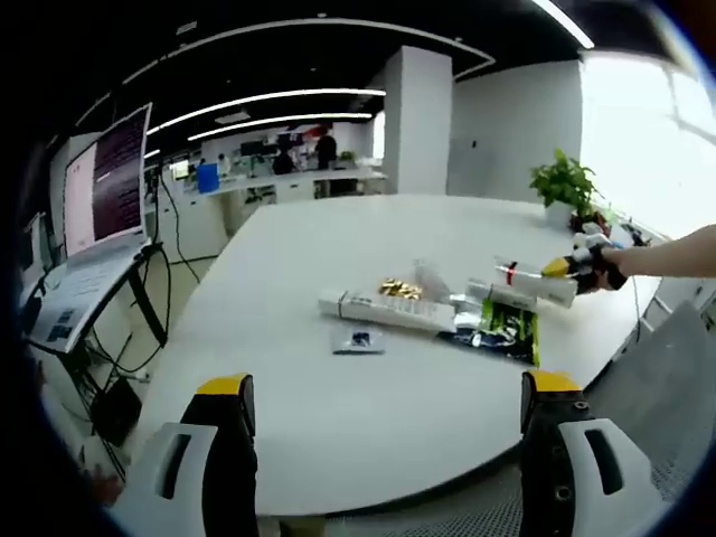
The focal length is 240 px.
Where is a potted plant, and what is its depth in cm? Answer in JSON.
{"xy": [563, 184], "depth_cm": 76.1}
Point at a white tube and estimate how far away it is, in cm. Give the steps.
Position in the image: (349, 304)
Edges: (319, 299), (454, 320)
Apparent span = √((454 - 319)² + (320 - 299)²) = 137 px
True span ≈ 18.4 cm
Distance = focal length · true span / apparent span = 240 · 18.4 / 137 = 32.2 cm
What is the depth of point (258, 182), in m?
2.17
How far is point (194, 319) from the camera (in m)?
0.29
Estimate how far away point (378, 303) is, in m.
0.31
